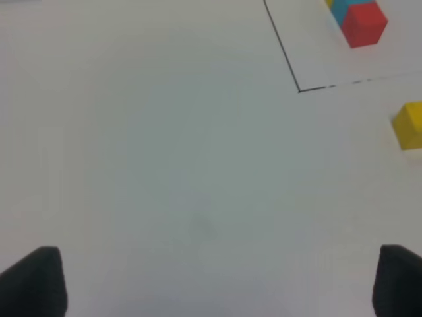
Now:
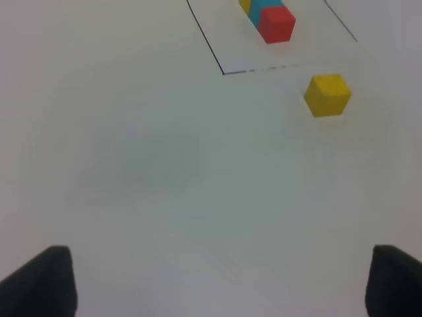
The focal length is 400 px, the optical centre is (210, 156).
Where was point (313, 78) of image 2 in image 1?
[405, 105]
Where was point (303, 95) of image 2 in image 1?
[391, 119]
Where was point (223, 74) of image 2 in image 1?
[299, 91]
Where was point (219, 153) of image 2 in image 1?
[291, 193]
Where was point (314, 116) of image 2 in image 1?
[402, 149]
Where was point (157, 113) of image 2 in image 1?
[225, 141]
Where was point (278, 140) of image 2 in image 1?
[359, 178]
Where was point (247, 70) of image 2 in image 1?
[326, 85]
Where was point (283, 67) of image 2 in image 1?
[369, 80]
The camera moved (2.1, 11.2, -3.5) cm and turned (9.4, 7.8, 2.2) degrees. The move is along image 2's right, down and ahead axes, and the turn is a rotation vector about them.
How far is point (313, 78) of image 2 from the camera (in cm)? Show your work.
In image 1: (405, 105)
Lens distortion: small
Corrected for the turn = (405, 105) rotated by (-9.4, -7.8, -2.2) degrees = (339, 166)
Shift in y = 166 − 78 = 88 px
Pixels from centre = 166 − 156 = 10 px
Depth = (focal length × move down − pixels from centre × move ahead) / shift = (400 × 11.2 − 10 × (-3.5)) / 88 = (4480 − (-35)) / 88 = 4515 / 88 = 51.3 cm
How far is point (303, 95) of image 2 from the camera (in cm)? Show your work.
In image 1: (391, 119)
Lens distortion: small
Corrected for the turn = (391, 119) rotated by (-9.4, -7.8, -2.2) degrees = (328, 180)
Shift in y = 180 − 95 = 85 px
Pixels from centre = 180 − 156 = 24 px
Depth = (focal length × move down − pixels from centre × move ahead) / shift = (400 × 11.2 − 24 × (-3.5)) / 85 = (4480 − (-84)) / 85 = 4564 / 85 = 53.7 cm
